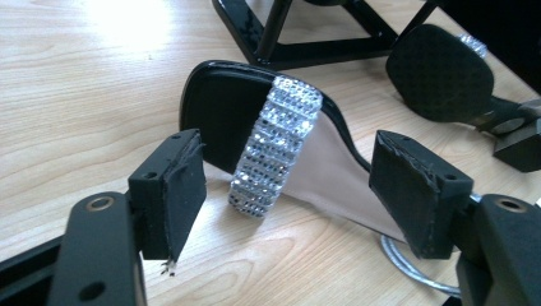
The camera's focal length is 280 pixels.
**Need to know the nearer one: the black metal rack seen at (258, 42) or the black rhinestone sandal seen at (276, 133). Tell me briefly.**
Looks like the black rhinestone sandal.

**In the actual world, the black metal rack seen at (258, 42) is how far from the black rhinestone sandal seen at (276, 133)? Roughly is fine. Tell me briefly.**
Straight line: 189 millimeters.

